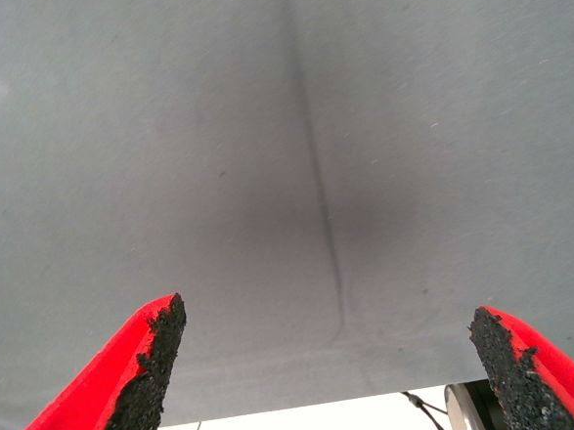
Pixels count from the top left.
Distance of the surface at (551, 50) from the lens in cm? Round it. 16cm
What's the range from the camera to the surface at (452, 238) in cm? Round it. 20cm
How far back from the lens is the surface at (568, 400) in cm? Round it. 6cm
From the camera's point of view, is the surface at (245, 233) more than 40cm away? no
